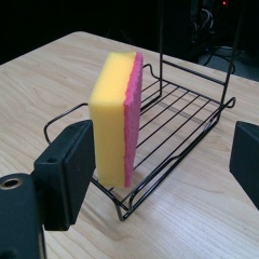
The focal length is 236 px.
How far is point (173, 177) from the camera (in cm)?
27.5
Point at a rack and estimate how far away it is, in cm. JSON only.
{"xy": [175, 113], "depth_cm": 35.9}
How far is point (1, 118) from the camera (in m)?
0.380
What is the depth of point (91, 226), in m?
0.239
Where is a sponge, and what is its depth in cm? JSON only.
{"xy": [114, 114], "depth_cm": 15.6}
